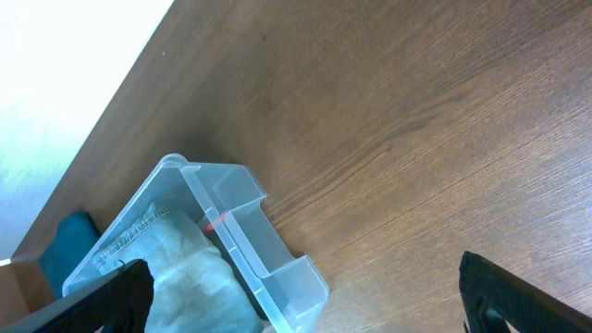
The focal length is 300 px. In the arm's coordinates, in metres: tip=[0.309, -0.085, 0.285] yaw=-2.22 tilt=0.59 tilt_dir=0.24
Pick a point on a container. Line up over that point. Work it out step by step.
Container: at (215, 190)
Where the gripper would land: (409, 180)
Error right in the image ≈ -0.211 m
Error up in the image ≈ -0.013 m
Image right, in the arm's axes = (cos(yaw), sin(yaw)) = (cos(-2.22), sin(-2.22)) = (-0.605, -0.797)
Image up, in the arm's axes = (-sin(yaw), cos(yaw)) = (0.797, -0.605)
Move = error right × image right + error up × image up = -0.211 × (-0.605, -0.797) + (-0.013) × (0.797, -0.605) = (0.117, 0.176) m
Target = tip + move = (0.309, -0.085) + (0.117, 0.176) = (0.426, 0.091) m
Distance to move = √(0.117² + 0.176²) = 0.211 m
Lined up before moving (within 0.02 m)? 0.211 ≥ 0.02, so no
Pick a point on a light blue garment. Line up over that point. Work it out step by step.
Light blue garment: at (200, 303)
Where the gripper would land: (409, 180)
Error right in the image ≈ -0.259 m
Error up in the image ≈ -0.179 m
Image right, in the arm's axes = (cos(yaw), sin(yaw)) = (cos(-2.22), sin(-2.22)) = (-0.605, -0.797)
Image up, in the arm's axes = (-sin(yaw), cos(yaw)) = (0.797, -0.605)
Move = error right × image right + error up × image up = -0.259 × (-0.605, -0.797) + (-0.179) × (0.797, -0.605) = (0.014, 0.315) m
Target = tip + move = (0.309, -0.085) + (0.014, 0.315) = (0.323, 0.230) m
Distance to move = √(0.014² + 0.315²) = 0.315 m
Lined up before moving (within 0.02 m)? 0.315 ≥ 0.02, so no
